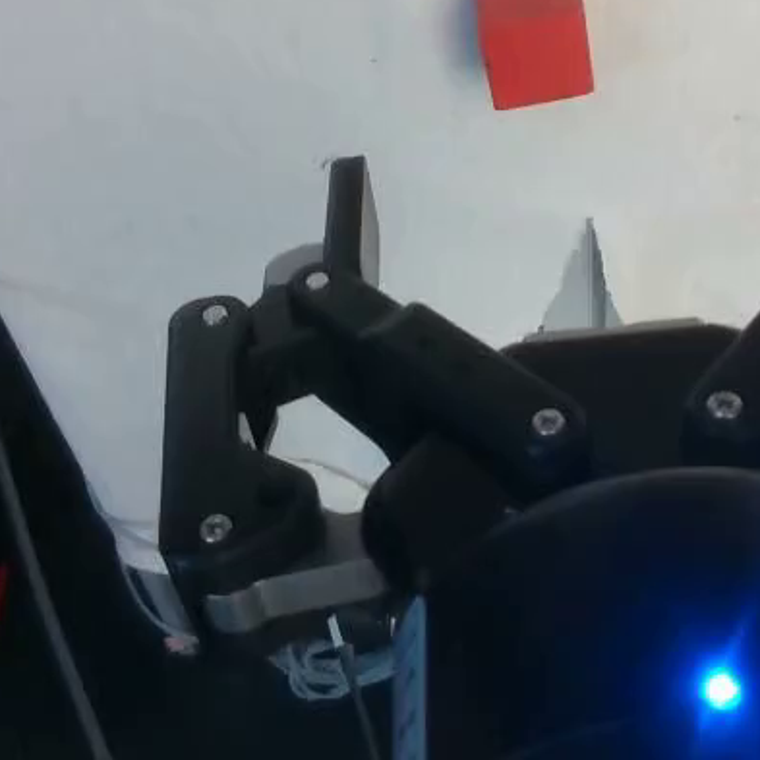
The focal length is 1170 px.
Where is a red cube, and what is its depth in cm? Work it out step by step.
Pixel: (536, 31)
Edges: (481, 41), (584, 24)
Span in pixels = √((584 - 481)² + (41 - 24)²) = 104 px
True span ≈ 4.7 cm
Distance from the camera = focal length × true span / span in pixels = 1170 × 4.7 / 104 = 52.9 cm
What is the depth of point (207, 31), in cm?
59.8
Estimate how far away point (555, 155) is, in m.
0.656
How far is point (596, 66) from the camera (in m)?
0.613
